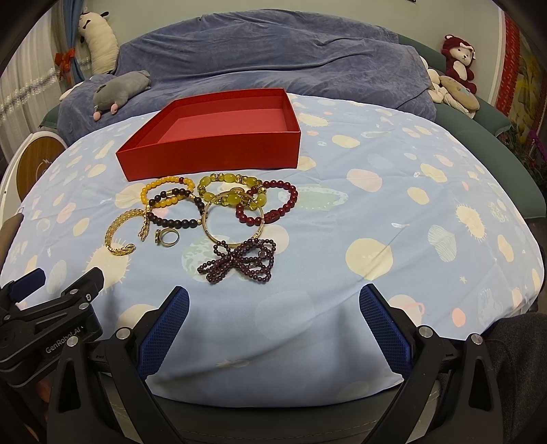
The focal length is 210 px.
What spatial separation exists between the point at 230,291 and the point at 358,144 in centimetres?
29.2

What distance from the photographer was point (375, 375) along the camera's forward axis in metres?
0.108

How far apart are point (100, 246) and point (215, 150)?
0.174 metres

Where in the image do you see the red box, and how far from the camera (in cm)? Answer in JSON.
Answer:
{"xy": [219, 150], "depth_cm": 22.7}

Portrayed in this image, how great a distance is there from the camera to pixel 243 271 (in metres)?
0.158

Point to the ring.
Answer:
(168, 236)

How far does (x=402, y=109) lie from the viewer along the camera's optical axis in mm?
828

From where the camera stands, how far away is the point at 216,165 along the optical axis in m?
0.242

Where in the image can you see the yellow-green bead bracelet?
(235,191)

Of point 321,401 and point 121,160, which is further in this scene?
point 121,160

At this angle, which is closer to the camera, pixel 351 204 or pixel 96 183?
pixel 351 204

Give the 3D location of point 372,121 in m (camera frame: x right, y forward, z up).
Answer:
(0.215, 0.387, 0.240)

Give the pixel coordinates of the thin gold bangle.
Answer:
(234,219)

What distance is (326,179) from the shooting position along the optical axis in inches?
9.43

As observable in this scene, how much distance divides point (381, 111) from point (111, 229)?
618mm

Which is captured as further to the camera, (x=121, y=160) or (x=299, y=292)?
(x=121, y=160)

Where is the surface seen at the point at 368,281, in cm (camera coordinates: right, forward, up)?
(7.5, 15.5, -4.2)

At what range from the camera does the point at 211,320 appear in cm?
13.8

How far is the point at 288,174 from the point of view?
0.245m

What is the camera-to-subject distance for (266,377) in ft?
0.370

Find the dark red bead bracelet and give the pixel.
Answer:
(269,205)

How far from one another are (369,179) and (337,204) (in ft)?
0.235
